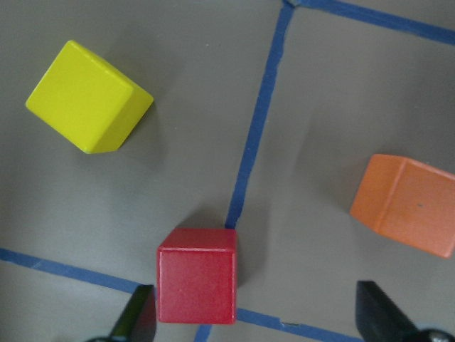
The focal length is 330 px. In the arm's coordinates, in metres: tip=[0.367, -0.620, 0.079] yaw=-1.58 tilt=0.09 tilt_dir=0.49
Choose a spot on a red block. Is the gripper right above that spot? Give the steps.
Red block: pixel (196, 259)
Spot straight below the gripper: (250, 242)
Error right in the image ≈ -0.033 m
Error up in the image ≈ 0.003 m
Image right, in the arm's axes = (cos(yaw), sin(yaw)) = (cos(-1.58), sin(-1.58)) = (-0.009, -1.000)
Image up, in the arm's axes = (-sin(yaw), cos(yaw)) = (1.000, -0.009)
Move = error right × image right + error up × image up = -0.033 × (-0.009, -1.000) + 0.003 × (1.000, -0.009) = (0.003, 0.033) m
Goal = tip + move = (0.367, -0.620) + (0.003, 0.033) = (0.370, -0.587) m
Length of the move = √(0.003² + 0.033²) = 0.033 m
Lined up (within 0.02 m)? 0.033 ≥ 0.02, so no
